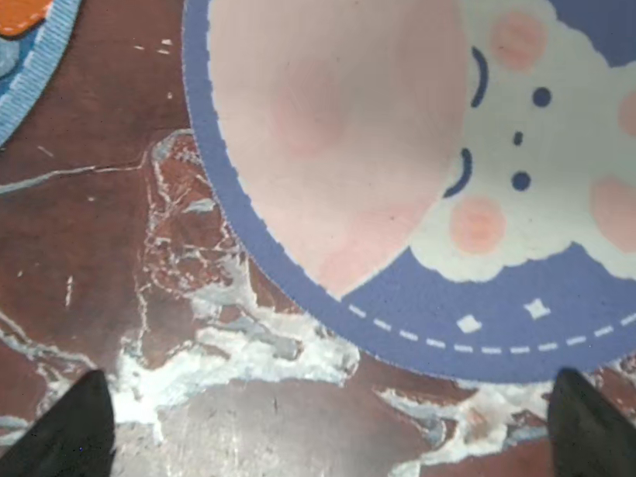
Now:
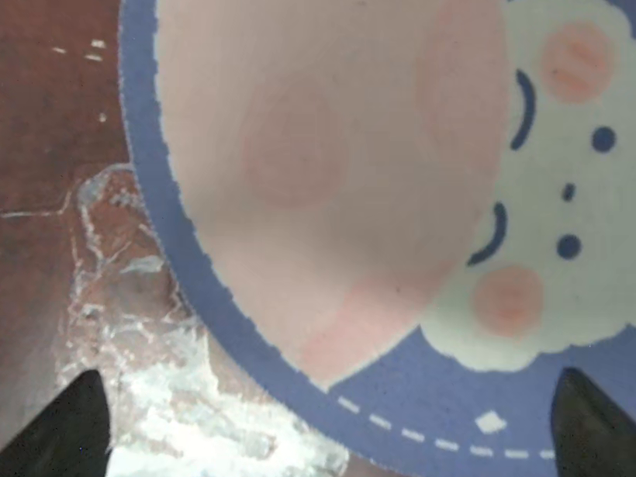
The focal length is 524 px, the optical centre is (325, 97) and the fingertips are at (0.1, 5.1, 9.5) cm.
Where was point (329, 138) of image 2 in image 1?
[335, 103]
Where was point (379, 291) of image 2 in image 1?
[378, 220]
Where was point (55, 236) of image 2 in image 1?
[135, 185]
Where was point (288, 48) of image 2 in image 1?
[303, 38]
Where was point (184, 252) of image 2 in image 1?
[231, 193]
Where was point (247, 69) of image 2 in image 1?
[273, 55]
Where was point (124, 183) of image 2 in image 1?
[185, 143]
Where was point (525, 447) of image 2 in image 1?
[498, 344]
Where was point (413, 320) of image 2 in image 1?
[404, 242]
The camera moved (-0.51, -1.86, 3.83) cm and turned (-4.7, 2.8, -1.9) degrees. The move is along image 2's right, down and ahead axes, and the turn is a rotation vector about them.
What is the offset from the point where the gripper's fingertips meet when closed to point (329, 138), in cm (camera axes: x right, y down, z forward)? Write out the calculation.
Match in image 1: (335, 103)
Lens distortion: small
Corrected for the turn = (335, 103) rotated by (4.7, -2.8, 1.9) degrees = (310, 60)
Shift in y = 60 − 138 = -78 px
Pixels from centre = 60 − 97 = -37 px
Depth = (focal length × move down − pixels from centre × move ahead) / shift = (524 × (-1.86) − (-37) × 3.83) / (-78) = (-974.64 − (-141.71)) / (-78) = -832.93 / (-78) = 10.7 cm
Right of the camera = (x − centre x) × depth / focal length = (329 − 325) × 10.7 / 524 = 0.1 cm
Down from the camera = (y − centre y) × depth / focal length = (138 − 97) × 10.7 / 524 = 0.8 cm
Offset = (right, down, depth) − fingertips = (0.1, 0.8, 10.7) − (0.1, 5.1, 9.5) = (0.0, -4.3, 1.2) cm
Is that point where the fingertips would close? no
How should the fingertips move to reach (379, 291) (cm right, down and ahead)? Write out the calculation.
Match in image 1: (378, 220)
Lens distortion: small
Corrected for the turn = (378, 220) rotated by (4.7, -2.8, 1.9) degrees = (348, 176)
Shift in y = 176 − 291 = -115 px
Pixels from centre = 176 − 97 = 79 px
Depth = (focal length × move down − pixels from centre × move ahead) / shift = (524 × (-1.86) − 79 × 3.83) / (-115) = (-974.64 − 302.57) / (-115) = -1277.21 / (-115) = 11.1 cm
Right of the camera ≈ 1.1 cm
Down from the camera ≈ 3.8 cm
Offset = (right, down, depth) − fingertips = (1.1, 3.8, 11.1) − (0.1, 5.1, 9.5) = (1.0, -1.3, 1.6) cm
Is that point where the fingertips would close? no
